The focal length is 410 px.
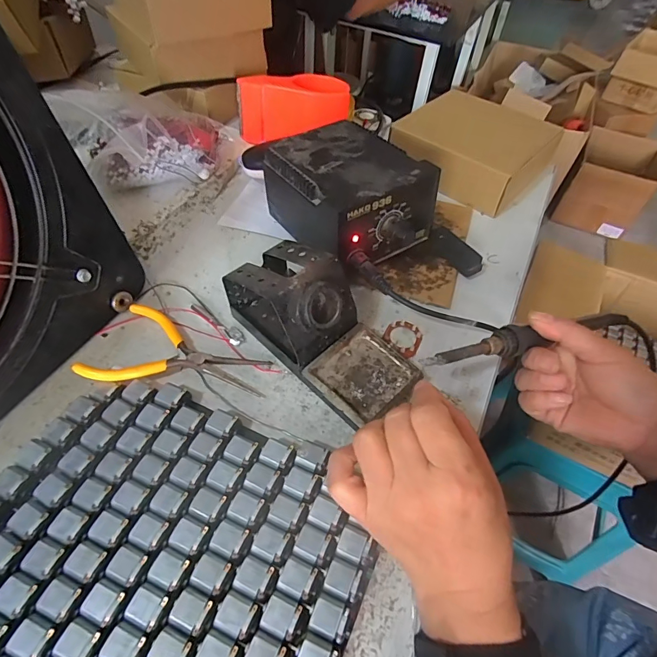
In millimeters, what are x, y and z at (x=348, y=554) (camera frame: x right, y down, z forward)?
(12, 137, 247)

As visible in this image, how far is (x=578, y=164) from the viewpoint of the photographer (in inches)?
59.92

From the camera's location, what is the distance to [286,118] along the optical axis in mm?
519

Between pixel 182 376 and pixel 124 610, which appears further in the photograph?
pixel 182 376

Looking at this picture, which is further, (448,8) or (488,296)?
(448,8)

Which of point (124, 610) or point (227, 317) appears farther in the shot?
point (227, 317)

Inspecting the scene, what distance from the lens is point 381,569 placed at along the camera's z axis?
0.840 feet

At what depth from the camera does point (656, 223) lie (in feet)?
5.714

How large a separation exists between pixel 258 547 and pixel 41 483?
0.151 meters

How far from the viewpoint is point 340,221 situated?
34.5 centimetres

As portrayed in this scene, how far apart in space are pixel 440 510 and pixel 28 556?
0.240 m

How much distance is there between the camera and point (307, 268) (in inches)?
12.18

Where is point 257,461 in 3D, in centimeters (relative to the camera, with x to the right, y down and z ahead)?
(-4.9, 9.1, 28.1)

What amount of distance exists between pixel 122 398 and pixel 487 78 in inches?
68.87

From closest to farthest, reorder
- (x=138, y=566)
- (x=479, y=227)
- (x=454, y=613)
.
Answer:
1. (x=454, y=613)
2. (x=138, y=566)
3. (x=479, y=227)

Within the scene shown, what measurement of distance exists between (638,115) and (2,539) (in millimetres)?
2221

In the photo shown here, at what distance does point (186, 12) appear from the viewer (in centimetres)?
46.6

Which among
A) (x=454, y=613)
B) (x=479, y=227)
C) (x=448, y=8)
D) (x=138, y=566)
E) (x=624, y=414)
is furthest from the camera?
(x=448, y=8)

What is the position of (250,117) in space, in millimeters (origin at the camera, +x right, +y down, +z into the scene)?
(-101, -271, 527)

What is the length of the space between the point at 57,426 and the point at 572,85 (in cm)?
174.9

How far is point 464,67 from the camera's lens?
4.802 ft

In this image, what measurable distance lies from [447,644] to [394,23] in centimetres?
126.4

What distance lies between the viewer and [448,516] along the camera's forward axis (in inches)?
8.02
